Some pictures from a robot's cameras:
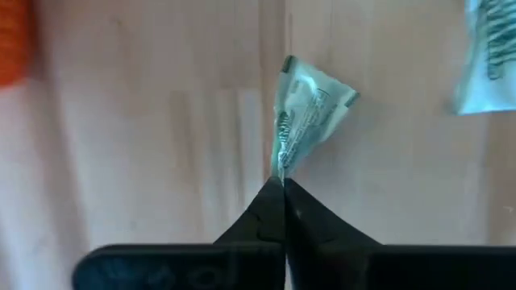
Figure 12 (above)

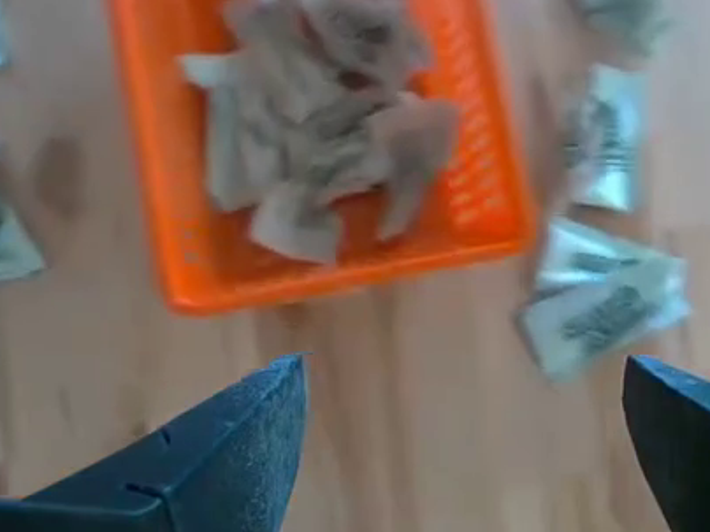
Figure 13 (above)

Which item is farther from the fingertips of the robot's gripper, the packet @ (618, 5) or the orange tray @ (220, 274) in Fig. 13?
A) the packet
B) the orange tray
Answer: A) the packet
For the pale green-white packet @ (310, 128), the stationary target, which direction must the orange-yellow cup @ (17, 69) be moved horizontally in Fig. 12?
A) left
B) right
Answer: B) right
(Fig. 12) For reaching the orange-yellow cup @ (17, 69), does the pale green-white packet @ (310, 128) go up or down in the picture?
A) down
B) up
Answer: B) up
